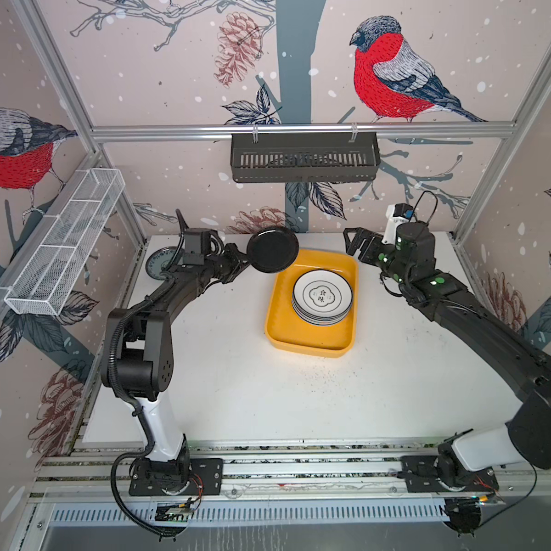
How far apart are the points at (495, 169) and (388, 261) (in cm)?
63.7
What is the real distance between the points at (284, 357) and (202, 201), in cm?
60.2
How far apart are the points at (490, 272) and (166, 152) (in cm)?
109.8
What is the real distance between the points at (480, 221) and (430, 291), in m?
0.756
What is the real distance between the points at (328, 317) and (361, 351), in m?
0.133
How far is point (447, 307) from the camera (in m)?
0.548
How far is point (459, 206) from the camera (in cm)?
118.0
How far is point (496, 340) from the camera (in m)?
0.491
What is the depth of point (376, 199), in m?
1.162
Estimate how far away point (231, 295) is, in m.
1.078
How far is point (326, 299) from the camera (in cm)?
100.4
